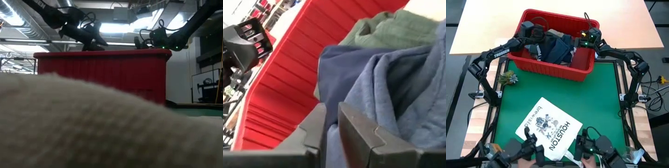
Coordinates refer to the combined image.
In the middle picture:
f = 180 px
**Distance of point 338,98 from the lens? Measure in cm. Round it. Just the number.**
25

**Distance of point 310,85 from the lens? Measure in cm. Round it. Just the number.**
46

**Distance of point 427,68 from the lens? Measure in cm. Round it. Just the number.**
18

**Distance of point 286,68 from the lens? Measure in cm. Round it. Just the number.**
43

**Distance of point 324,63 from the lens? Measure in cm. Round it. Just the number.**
30

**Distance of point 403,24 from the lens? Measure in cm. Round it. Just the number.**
26

